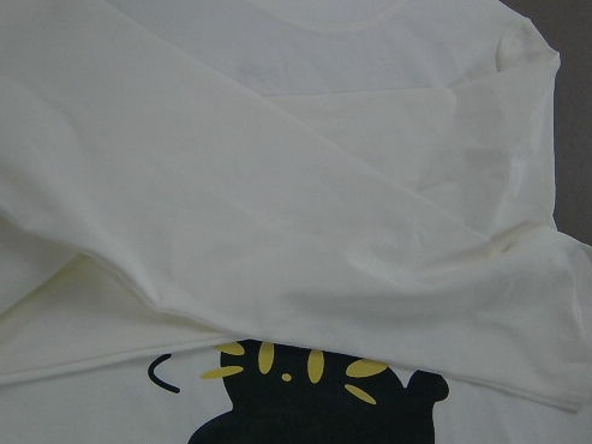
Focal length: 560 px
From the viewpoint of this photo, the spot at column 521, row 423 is 37.6cm away.
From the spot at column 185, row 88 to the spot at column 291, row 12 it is 9.9cm.
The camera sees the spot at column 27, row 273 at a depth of 26.1cm.
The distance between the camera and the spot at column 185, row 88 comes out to 32.0cm.
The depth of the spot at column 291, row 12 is 36.8cm.
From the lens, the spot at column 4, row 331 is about 25.1cm away.
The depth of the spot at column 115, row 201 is 28.7cm.
